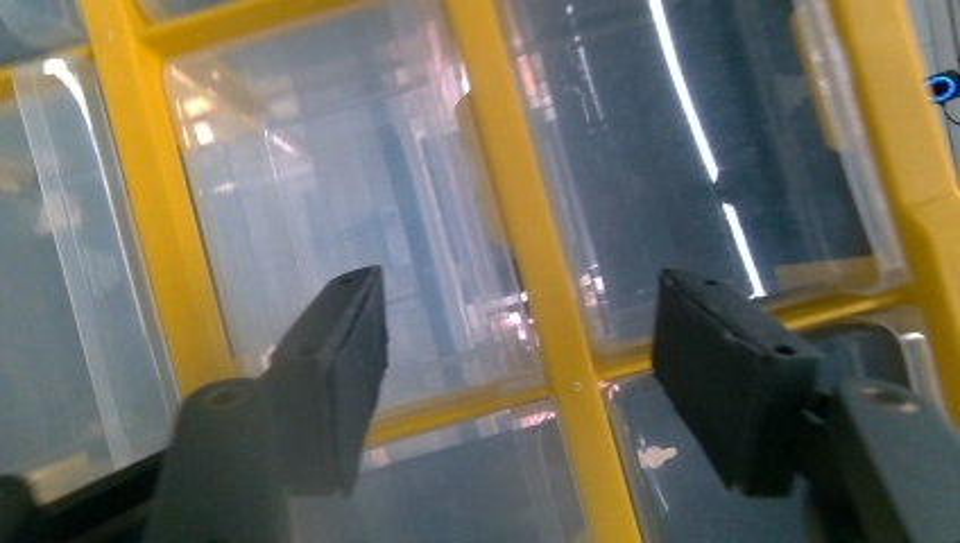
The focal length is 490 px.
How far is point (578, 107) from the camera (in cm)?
14.2
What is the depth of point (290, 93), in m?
0.14
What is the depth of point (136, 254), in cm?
12.9
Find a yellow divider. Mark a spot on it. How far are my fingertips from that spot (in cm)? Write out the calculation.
Where the fingertips would meet: at (518, 299), depth ≈ 11.2 cm
Yellow divider: at (533, 261), depth ≈ 12.8 cm
Forward = object depth - fingertip depth = 12.8 - 11.2 = 1.6 cm
Right of the fingertips ≈ 0.5 cm
Down from the fingertips ≈ -0.9 cm
Distance = sqrt(forward^2 + right^2 + down^2) = sqrt(1.6^2 + 0.5^2 + (-0.9)^2) = 1.9 cm
